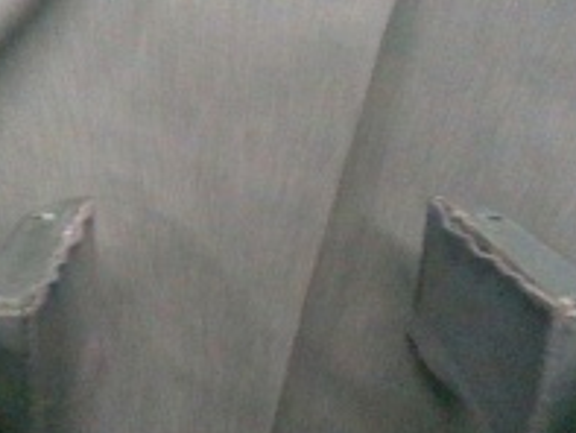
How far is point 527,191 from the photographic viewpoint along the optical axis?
0.132 m

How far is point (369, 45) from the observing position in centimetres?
14.6

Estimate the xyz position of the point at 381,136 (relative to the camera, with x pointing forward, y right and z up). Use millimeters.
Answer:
(137, 19, 17)

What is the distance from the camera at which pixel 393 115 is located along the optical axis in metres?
0.141

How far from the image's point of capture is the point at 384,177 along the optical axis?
13.1 centimetres

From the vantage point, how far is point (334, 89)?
138 millimetres

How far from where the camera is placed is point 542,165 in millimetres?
136

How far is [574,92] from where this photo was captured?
150mm

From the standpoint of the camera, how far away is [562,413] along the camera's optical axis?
0.246 feet

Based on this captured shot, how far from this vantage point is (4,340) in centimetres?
6.6

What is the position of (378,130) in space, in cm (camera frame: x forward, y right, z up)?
(13.8, 1.9, 1.8)

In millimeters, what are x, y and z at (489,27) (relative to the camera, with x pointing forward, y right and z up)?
(161, 48, 46)
